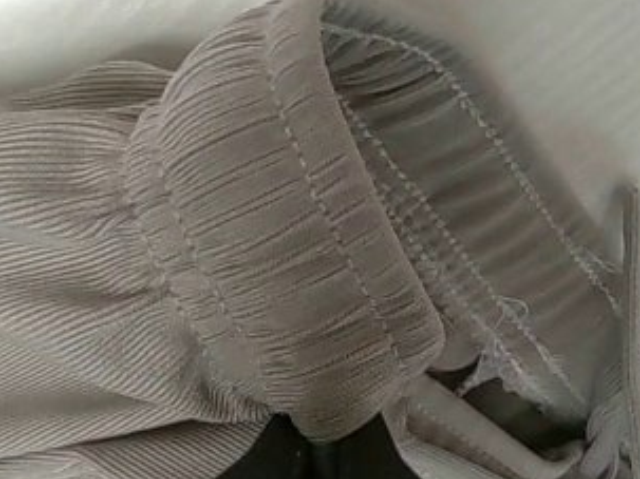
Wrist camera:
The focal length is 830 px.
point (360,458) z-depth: 10.4 centimeters
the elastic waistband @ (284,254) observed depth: 12.8 centimeters
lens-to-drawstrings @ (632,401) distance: 17.2 centimeters
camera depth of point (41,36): 15.3 centimeters
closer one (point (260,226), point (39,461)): point (260,226)
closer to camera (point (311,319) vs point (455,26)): point (311,319)
